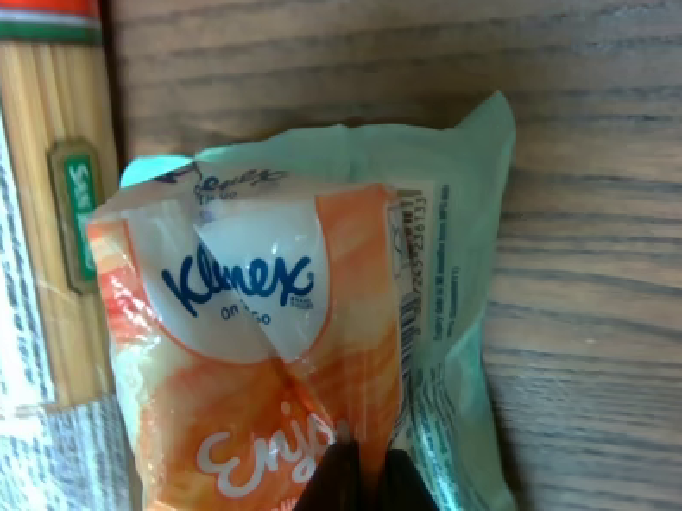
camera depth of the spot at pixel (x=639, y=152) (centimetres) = 11
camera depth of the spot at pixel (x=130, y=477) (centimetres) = 15
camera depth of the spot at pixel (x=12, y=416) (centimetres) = 13
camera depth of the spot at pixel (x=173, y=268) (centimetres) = 9
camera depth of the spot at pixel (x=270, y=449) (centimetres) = 9
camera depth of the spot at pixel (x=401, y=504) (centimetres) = 7
